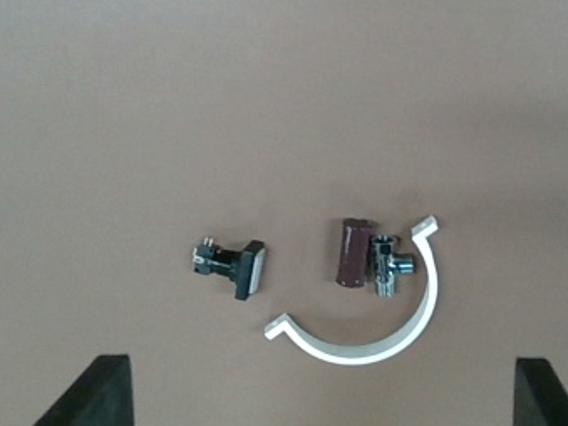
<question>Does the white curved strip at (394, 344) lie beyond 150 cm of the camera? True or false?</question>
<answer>false</answer>
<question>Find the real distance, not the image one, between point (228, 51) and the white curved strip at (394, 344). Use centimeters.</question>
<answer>roughly 32.4 cm</answer>
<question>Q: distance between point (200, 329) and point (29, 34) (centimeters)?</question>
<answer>roughly 32.4 cm</answer>
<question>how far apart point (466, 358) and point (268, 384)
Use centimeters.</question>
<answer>roughly 20.4 cm</answer>
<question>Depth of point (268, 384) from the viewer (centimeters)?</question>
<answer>roughly 69.0 cm</answer>
